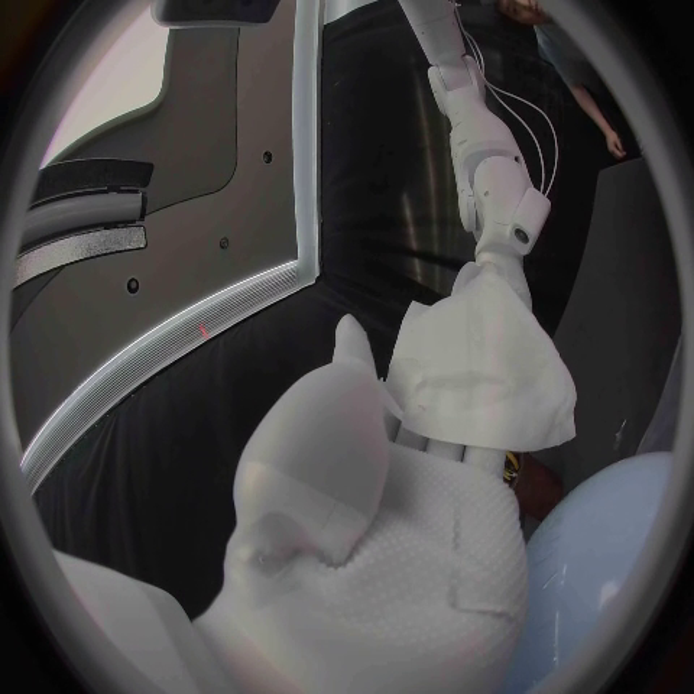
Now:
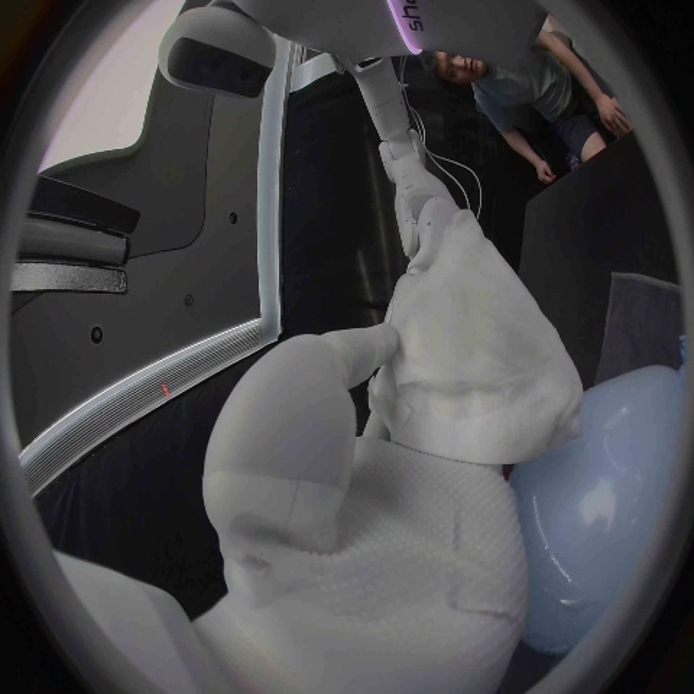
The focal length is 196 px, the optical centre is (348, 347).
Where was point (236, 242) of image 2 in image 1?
[271, 182]
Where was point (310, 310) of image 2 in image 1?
[349, 252]
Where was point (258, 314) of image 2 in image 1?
[295, 256]
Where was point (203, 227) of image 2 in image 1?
[235, 169]
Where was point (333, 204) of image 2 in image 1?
[376, 141]
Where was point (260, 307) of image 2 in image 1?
[298, 249]
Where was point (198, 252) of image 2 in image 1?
[232, 194]
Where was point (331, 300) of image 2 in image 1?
[373, 243]
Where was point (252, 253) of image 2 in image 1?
[289, 193]
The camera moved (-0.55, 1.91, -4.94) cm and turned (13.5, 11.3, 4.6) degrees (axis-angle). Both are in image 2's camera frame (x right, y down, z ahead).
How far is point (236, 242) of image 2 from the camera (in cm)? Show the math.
Match in image 1: (271, 182)
Lens distortion: too large to triangulate
Depth ≈ 118.4 cm
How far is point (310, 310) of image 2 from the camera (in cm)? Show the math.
Match in image 1: (349, 252)
Lens distortion: too large to triangulate
Depth ≈ 155.3 cm
